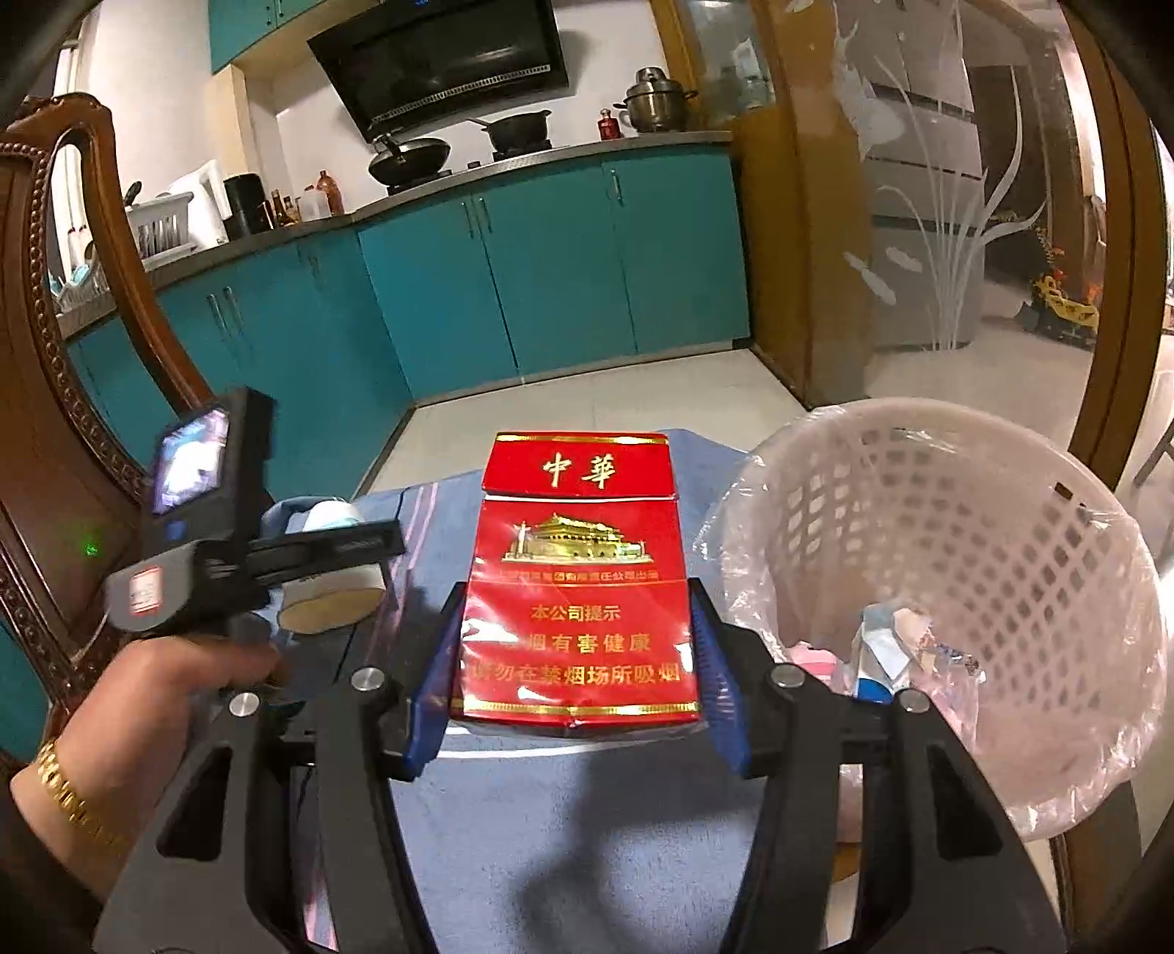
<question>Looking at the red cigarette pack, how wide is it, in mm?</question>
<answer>54 mm</answer>
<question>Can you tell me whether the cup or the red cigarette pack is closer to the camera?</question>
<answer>the red cigarette pack</answer>
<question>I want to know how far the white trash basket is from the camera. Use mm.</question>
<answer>239 mm</answer>
